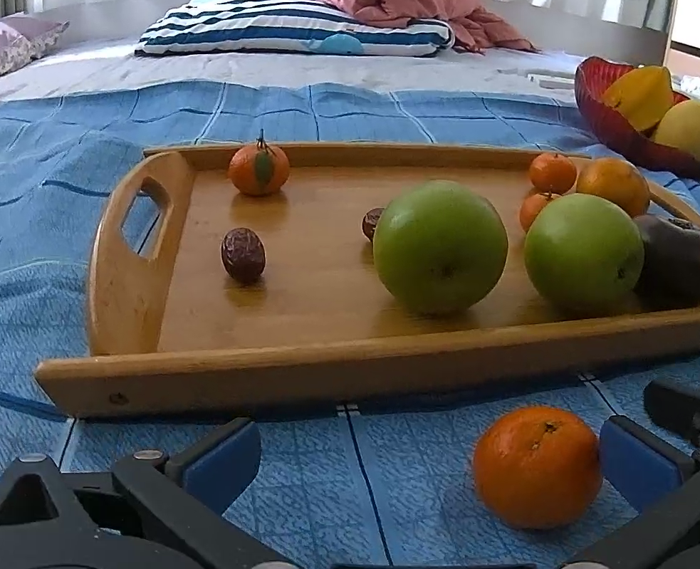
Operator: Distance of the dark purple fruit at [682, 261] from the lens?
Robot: About 23.0cm
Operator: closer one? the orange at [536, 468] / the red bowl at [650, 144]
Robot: The orange
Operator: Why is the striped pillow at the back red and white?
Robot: The striped pillow is actually dark blue and white, not red and white.
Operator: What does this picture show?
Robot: It shows a wooden tray holding green and orange fruits and some dark wrinkled ones on a blue bedspread, with a gripper's jaws near an orange in front and a red bowl of yellow fruit behind.
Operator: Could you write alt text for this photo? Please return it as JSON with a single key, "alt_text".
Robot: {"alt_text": "A wooden tray of assorted fruit on a blue cloth, with a gripper in the foreground next to an orange."}
